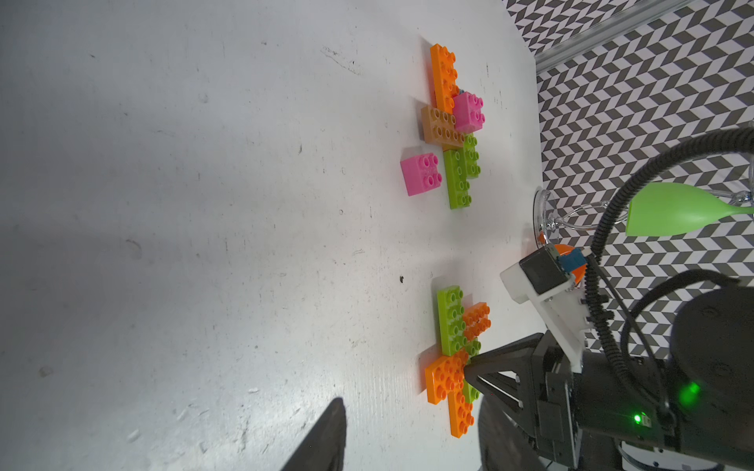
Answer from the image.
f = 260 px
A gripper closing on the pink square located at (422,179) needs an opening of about 35 mm.
